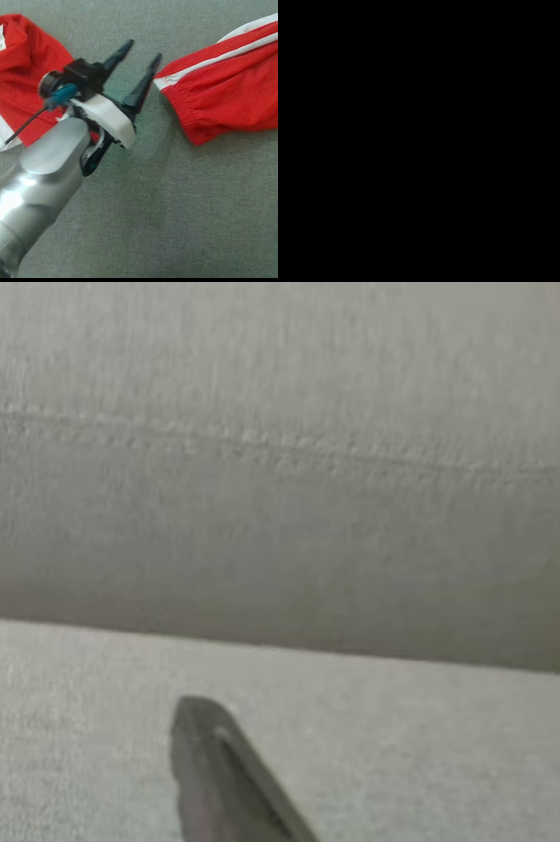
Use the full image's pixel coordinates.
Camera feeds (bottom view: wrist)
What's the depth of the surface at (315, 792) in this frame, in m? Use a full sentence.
Looking through the camera, the surface at (315, 792) is about 0.209 meters away.
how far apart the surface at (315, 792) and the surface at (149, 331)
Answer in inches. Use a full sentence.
The direct distance between the surface at (315, 792) and the surface at (149, 331) works out to 7.9 inches.
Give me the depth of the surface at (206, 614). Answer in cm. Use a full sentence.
From where the picture was taken, the surface at (206, 614) is about 35.0 centimeters away.
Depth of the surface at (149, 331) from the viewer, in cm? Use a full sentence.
From the lens, the surface at (149, 331) is about 34.0 centimeters away.
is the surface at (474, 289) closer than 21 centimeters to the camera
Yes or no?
No.
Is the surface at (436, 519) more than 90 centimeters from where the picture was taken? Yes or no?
No.
